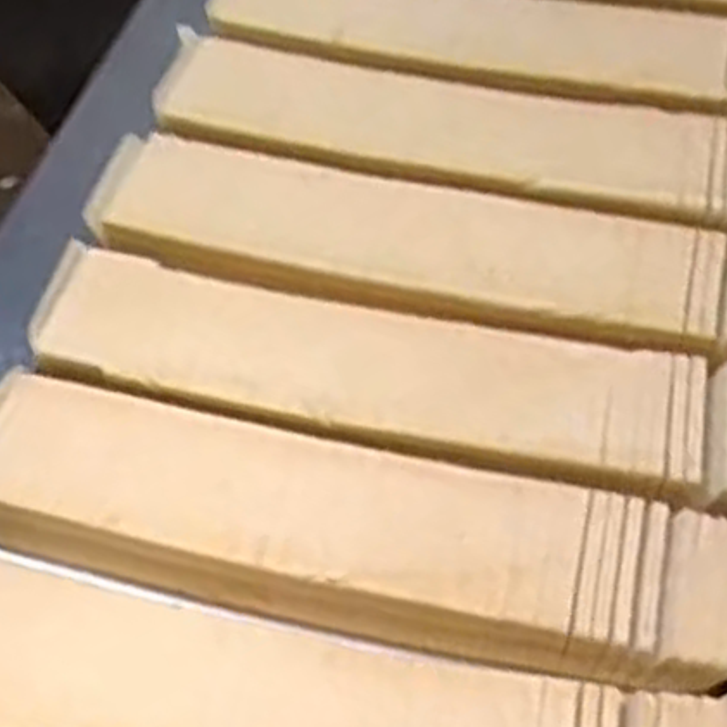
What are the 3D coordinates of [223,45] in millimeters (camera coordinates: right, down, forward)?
(-84, -192, 733)

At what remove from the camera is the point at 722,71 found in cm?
71.9

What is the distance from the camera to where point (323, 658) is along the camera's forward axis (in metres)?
0.539

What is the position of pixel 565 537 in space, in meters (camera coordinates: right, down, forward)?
(0.094, 0.081, 0.566)

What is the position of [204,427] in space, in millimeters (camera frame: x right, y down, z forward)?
(-78, 31, 598)

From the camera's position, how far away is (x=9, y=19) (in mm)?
1358

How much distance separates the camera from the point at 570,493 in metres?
0.583

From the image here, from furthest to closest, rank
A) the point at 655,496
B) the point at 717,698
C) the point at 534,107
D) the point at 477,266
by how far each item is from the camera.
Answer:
1. the point at 534,107
2. the point at 477,266
3. the point at 655,496
4. the point at 717,698

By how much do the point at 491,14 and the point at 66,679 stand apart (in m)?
0.467

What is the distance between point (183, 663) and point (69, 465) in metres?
0.115

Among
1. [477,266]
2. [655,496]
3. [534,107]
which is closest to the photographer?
[655,496]

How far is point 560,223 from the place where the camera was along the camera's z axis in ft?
2.171

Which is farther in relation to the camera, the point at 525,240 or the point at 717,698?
the point at 525,240

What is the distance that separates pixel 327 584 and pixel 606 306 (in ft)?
0.687

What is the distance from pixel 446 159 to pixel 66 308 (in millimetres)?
235

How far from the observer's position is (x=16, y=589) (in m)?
0.575

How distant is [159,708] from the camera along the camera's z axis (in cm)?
54.2

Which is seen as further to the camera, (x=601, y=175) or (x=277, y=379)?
(x=601, y=175)

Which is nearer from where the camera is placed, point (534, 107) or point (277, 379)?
point (277, 379)

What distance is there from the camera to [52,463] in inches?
23.49

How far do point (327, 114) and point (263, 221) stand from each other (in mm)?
81

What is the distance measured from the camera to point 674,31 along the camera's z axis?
0.726 meters

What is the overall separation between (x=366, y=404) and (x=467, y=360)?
55 mm
